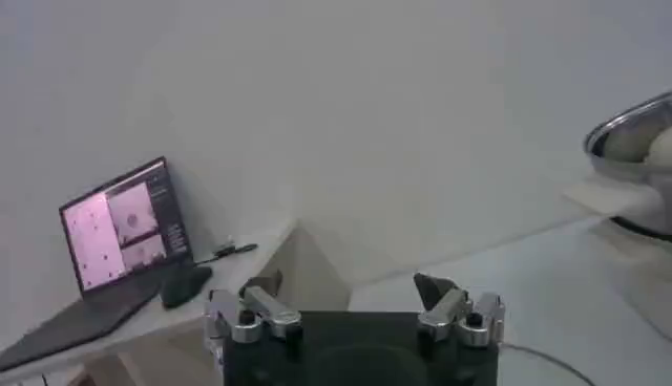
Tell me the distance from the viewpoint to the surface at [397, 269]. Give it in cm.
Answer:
I'd estimate 77.9cm.
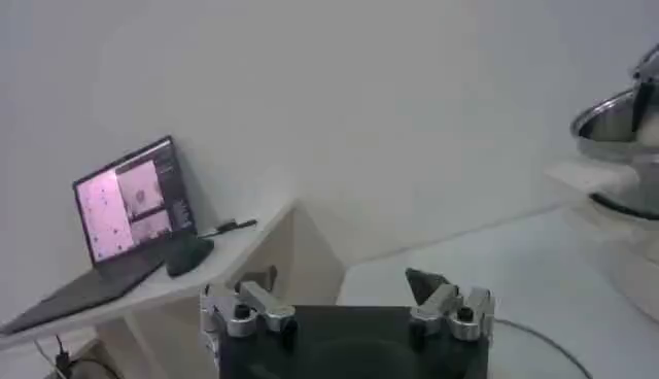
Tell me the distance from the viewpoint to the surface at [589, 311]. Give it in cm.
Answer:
I'd estimate 42.8cm.
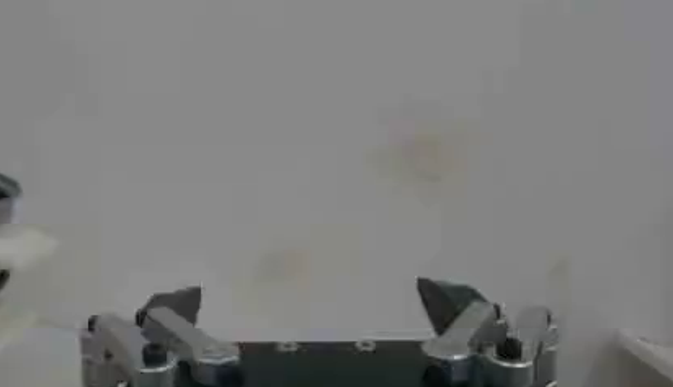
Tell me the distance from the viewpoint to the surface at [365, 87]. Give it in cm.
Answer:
I'd estimate 67.2cm.
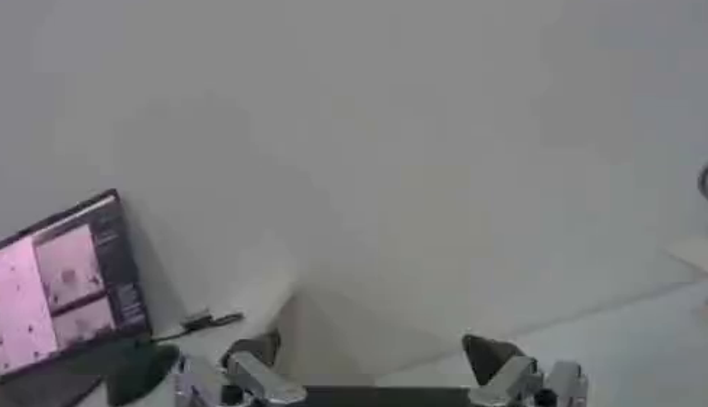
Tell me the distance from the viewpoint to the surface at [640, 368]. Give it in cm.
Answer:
I'd estimate 54.5cm.
